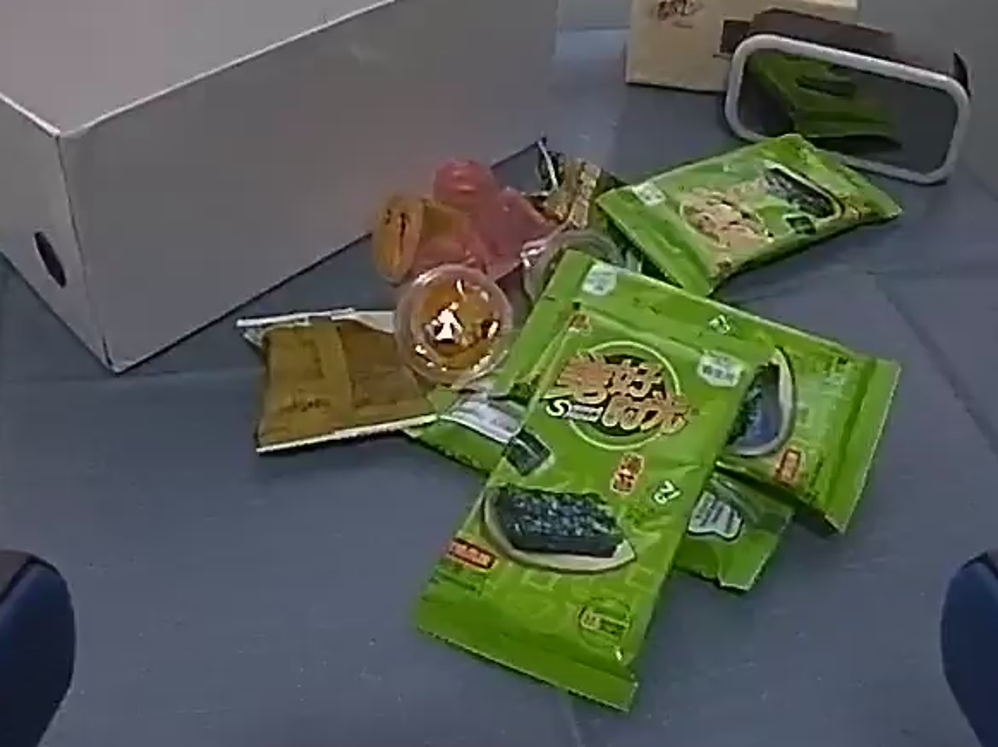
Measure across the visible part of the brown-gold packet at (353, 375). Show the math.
Real size ≈ 6.1 cm
Endpoints: (258, 386), (408, 369)
Size in the image = sqrt((408 - 258)^2 + (386 - 369)^2) = 151 px
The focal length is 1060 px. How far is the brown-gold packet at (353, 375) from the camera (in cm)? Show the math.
Depth = focal length * real size / size in the image = 1060 * 6.1 / 151 = 42.8 cm
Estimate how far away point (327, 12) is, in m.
0.692
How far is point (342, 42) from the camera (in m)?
0.446
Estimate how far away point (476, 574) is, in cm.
34.0
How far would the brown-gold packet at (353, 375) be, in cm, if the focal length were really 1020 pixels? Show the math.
Depth = focal length * real size / size in the image = 1020 * 6.1 / 151 = 41.2 cm
